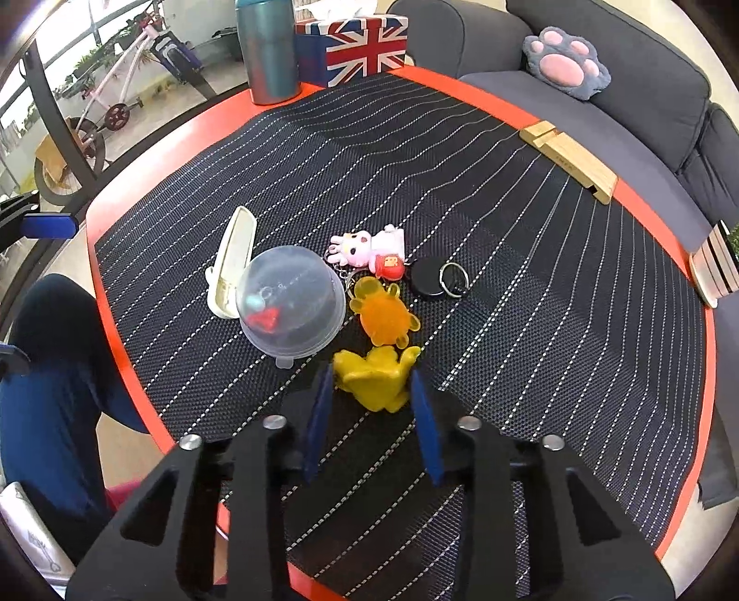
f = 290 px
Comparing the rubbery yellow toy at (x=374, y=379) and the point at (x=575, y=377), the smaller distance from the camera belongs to the rubbery yellow toy at (x=374, y=379).
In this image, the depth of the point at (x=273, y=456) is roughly 6.7 cm.
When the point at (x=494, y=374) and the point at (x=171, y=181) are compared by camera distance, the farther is the point at (x=171, y=181).
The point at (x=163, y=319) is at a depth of 14.8 cm.
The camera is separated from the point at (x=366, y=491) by 11.5 cm.
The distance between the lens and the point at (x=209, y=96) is 109.4 cm.
